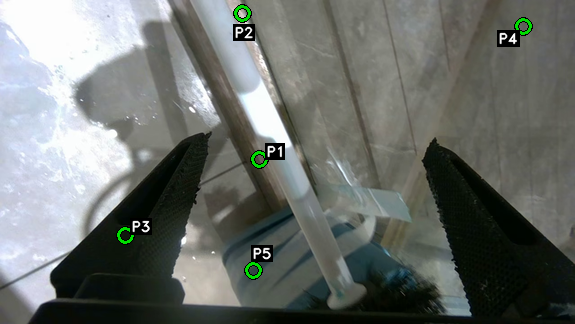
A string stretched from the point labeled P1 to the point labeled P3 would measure 231 millimeters.
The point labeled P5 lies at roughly 212 millimeters from the camera.
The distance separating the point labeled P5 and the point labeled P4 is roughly 474 millimeters.
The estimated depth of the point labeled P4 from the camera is 395 millimeters.
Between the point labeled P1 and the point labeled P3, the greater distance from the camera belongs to the point labeled P1.
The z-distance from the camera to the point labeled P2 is 254 millimeters.
